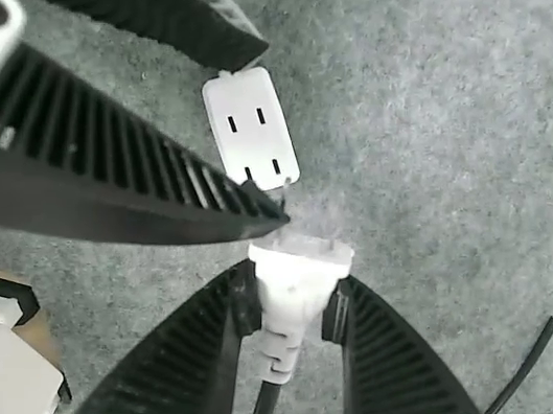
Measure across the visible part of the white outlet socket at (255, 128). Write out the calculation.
Actual span ≈ 3.0 cm
Edge pixels: (215, 140), (284, 120)
Apparent span = √((284 − 215)² + (140 − 120)²) = 72 px
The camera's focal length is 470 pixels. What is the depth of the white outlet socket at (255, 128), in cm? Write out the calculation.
Distance = focal length × actual span / apparent span = 470 × 3.0 / 72 = 19.6 cm
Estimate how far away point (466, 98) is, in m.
0.22
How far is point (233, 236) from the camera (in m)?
0.10
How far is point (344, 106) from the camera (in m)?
0.21
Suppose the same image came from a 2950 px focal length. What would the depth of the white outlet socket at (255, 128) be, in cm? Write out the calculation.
Distance = focal length × actual span / apparent span = 2950 × 3.0 / 72 = 122.9 cm
